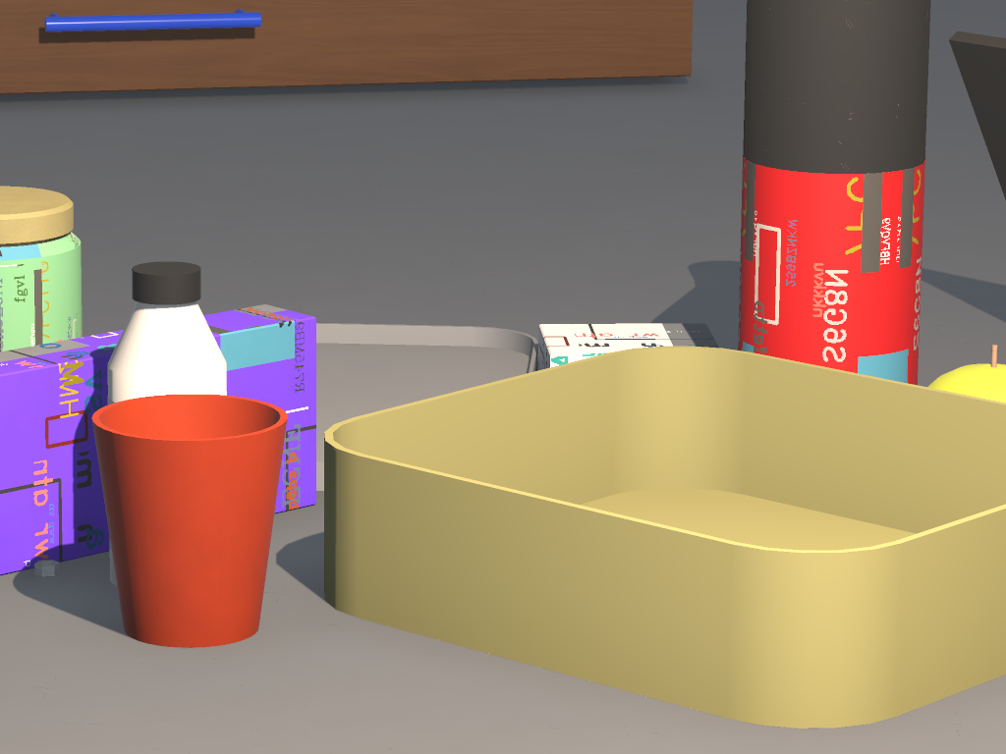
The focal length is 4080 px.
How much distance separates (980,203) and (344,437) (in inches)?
38.82

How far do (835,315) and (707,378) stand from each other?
2.69 inches

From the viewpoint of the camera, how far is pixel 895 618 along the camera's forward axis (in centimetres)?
161.5

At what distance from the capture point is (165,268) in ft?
5.82

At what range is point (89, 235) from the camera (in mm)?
2551

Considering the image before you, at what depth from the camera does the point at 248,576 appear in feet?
5.60

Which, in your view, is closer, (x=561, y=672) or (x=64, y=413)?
(x=561, y=672)

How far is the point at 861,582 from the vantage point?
63.04 inches

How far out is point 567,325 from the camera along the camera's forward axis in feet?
7.16

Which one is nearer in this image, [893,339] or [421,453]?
[421,453]

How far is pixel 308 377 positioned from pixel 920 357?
0.46 m

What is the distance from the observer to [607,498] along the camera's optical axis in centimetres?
193.6

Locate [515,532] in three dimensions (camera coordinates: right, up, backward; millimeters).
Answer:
(5, -64, -1681)

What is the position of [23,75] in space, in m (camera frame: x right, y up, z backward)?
(-0.354, 0.223, -3.009)

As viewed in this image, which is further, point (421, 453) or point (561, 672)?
point (421, 453)

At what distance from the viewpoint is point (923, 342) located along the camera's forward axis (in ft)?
7.49

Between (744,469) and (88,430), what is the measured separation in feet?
1.06
